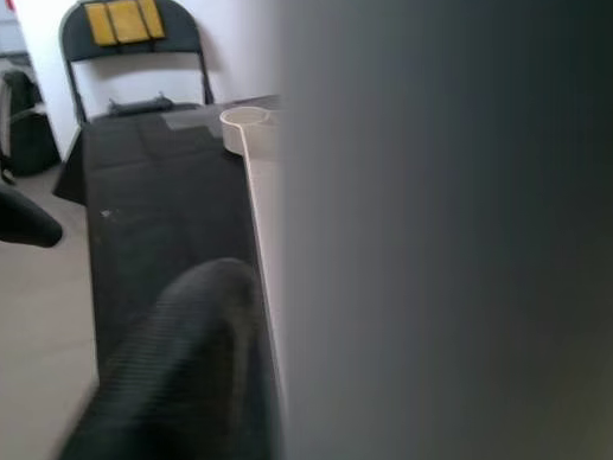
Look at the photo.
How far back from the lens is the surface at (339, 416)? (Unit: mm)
~53 millimeters
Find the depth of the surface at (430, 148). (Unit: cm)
~8.1 centimeters
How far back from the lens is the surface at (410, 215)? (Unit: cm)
~8.7 centimeters
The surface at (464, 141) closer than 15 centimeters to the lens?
yes
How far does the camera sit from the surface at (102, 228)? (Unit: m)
~0.458 meters
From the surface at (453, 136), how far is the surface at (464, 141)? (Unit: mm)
~8 millimeters
